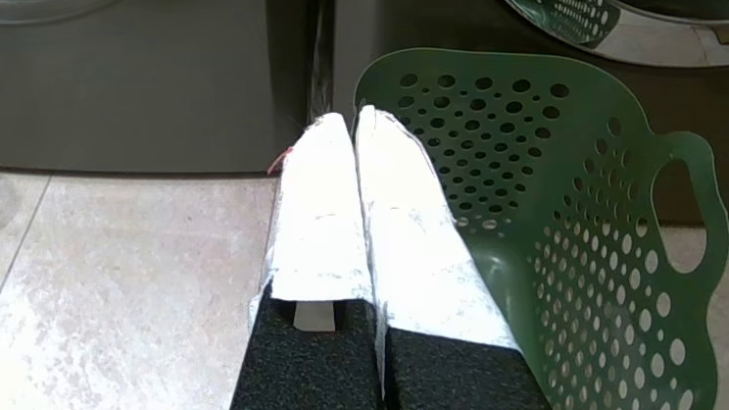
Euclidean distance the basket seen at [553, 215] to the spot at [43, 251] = 663 millimetres
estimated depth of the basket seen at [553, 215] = 765 millimetres
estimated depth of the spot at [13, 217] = 856 millimetres
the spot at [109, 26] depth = 674 millimetres
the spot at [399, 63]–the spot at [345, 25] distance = 94 millimetres
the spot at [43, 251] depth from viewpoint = 830 millimetres
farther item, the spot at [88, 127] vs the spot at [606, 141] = the spot at [88, 127]
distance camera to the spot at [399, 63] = 637 millimetres
